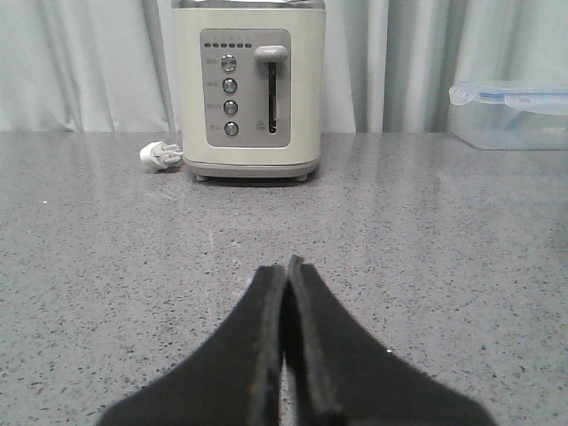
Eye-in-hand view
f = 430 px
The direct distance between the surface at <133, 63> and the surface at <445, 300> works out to 56.3 cm.
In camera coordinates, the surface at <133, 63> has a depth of 65.1 cm.
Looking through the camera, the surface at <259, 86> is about 40.9 cm away.
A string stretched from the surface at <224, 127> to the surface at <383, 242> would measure 19.0 cm.
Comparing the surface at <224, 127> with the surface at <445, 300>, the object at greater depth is the surface at <224, 127>.
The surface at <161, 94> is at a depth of 67.0 cm.
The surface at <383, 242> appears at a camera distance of 34.0 cm.
